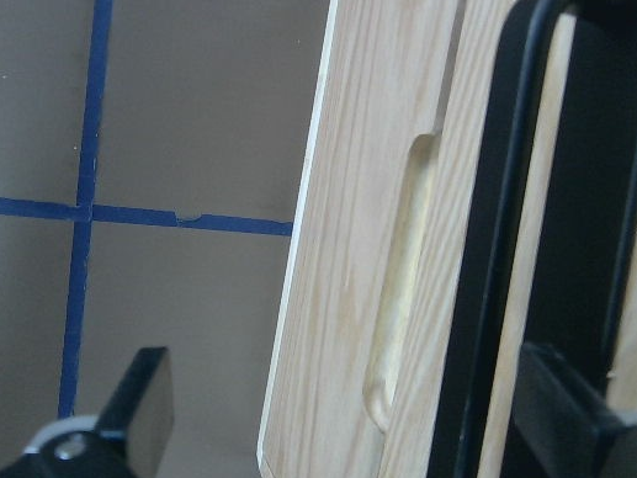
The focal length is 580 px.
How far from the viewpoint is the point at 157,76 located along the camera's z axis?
0.339m

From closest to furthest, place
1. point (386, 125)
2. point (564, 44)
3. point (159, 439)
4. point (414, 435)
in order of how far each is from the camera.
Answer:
point (159, 439) → point (564, 44) → point (414, 435) → point (386, 125)

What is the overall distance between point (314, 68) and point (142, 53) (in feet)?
0.353

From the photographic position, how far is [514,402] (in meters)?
0.149

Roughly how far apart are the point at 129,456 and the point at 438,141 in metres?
0.168

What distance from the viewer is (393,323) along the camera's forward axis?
9.99 inches

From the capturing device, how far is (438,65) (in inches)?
9.03

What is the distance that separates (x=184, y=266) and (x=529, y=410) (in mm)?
262

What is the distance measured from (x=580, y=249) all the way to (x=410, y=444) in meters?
0.106

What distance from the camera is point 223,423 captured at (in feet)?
1.281

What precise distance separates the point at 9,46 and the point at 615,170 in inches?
12.22

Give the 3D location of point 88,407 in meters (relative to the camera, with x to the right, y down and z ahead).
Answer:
(-0.144, 0.105, 0.359)

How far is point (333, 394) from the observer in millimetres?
289

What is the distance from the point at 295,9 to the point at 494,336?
281 millimetres

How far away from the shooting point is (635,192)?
13.7 cm

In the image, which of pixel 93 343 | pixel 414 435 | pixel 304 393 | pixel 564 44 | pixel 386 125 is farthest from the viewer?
pixel 93 343

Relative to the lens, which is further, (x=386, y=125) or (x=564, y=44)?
(x=386, y=125)

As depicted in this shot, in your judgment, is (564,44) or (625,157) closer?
(625,157)

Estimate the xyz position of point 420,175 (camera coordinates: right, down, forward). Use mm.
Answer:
(44, -27, 247)

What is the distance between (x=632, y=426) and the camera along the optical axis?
0.365ft

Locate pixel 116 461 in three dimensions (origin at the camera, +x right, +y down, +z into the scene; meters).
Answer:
(-0.034, 0.038, 0.098)

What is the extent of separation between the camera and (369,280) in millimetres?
266
